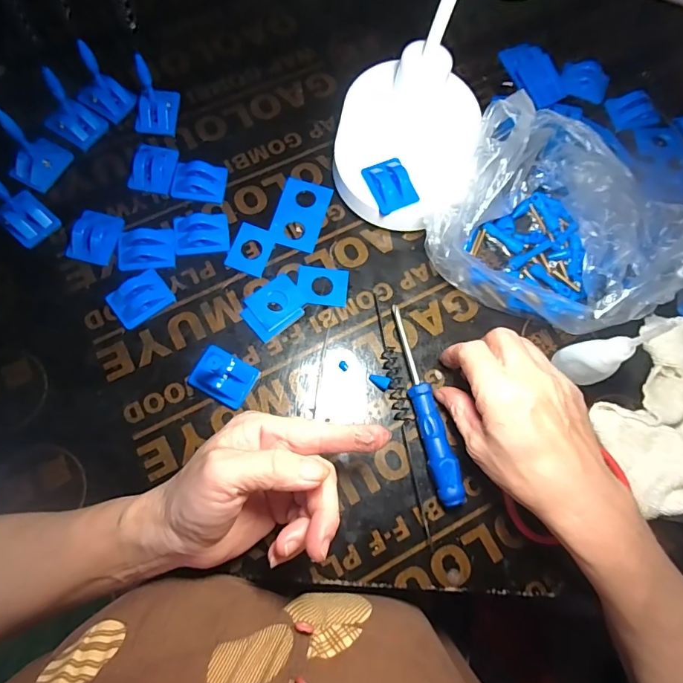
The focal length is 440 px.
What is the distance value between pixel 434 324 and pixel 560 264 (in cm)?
12.2

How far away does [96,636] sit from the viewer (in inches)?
8.46

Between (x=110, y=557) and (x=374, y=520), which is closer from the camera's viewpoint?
(x=110, y=557)

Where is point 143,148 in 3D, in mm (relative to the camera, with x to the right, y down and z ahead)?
(-171, -165, 375)

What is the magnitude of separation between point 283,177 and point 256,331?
145mm

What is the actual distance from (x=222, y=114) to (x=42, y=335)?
24.7cm

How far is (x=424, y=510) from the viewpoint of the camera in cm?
31.4

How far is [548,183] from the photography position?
0.388 meters

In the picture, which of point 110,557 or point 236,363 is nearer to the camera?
point 110,557

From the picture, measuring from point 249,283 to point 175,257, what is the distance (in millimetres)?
64

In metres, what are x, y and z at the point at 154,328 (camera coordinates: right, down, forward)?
(-0.147, -0.010, 0.336)

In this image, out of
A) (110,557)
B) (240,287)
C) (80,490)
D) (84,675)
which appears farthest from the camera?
(240,287)

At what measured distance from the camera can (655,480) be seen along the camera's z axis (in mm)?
312

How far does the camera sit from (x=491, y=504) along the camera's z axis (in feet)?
1.055

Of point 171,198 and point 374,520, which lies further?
point 171,198

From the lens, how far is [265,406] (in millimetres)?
326

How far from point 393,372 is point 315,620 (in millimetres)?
176

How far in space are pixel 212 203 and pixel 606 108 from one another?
380 millimetres

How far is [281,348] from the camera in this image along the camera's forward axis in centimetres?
34.0

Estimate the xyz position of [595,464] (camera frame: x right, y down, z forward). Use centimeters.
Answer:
(14.8, 7.3, 26.3)

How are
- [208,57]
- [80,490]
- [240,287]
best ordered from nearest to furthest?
[80,490] → [240,287] → [208,57]

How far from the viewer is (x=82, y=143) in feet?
1.224

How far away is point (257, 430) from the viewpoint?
0.252m
